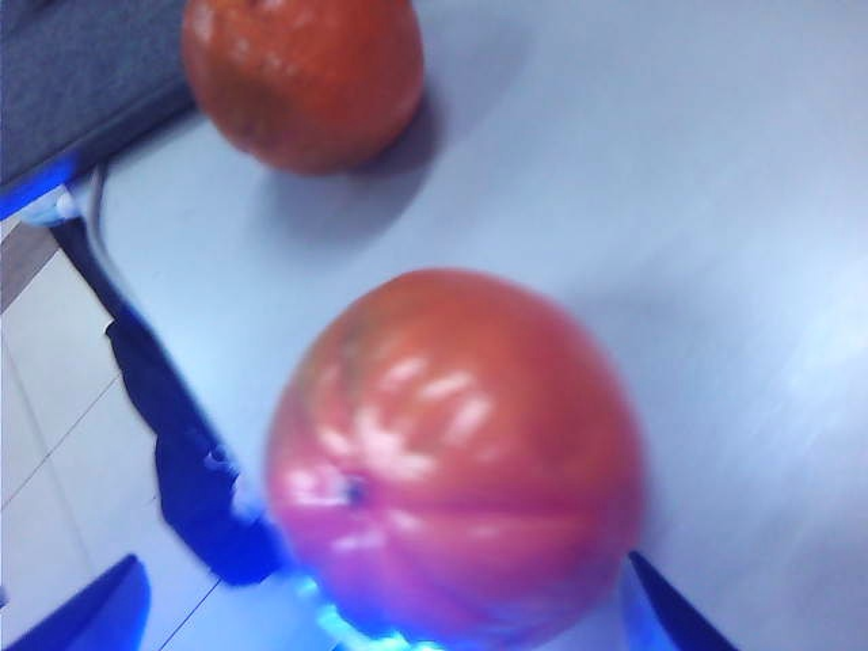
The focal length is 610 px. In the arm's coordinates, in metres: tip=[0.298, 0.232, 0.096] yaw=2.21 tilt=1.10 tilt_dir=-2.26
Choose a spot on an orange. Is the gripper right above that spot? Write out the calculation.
Orange: pixel (455, 455)
Spot straight below the gripper: (405, 569)
Gap right in the picture ≈ 0.010 m
Gap up in the picture ≈ 0.017 m
Picture right, in the arm's axes = (cos(yaw), sin(yaw)) = (cos(2.21), sin(2.21)) = (-0.597, 0.803)
Picture up, in the arm's axes = (-sin(yaw), cos(yaw)) = (-0.803, -0.597)
Move = gap right × picture right + gap up × picture up = 0.010 × (-0.597, 0.803) + 0.017 × (-0.803, -0.597) = (-0.020, -0.002) m
Target = tip + move = (0.298, 0.232) + (-0.020, -0.002) = (0.278, 0.230) m
Distance to move = √((-0.020)² + (-0.002)²) = 0.02010 m
Lined up (within 0.02 m)? 0.02010 ≥ 0.02, so no
